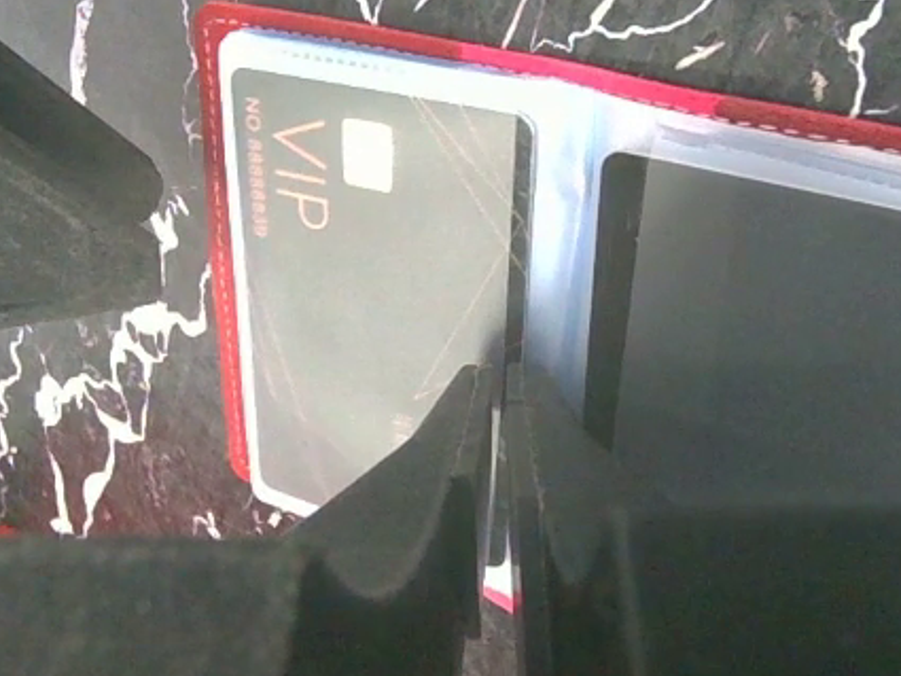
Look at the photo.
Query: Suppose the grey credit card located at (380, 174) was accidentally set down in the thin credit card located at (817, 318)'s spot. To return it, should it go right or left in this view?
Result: left
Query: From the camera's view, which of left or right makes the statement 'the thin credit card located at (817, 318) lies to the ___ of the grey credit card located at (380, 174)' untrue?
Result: left
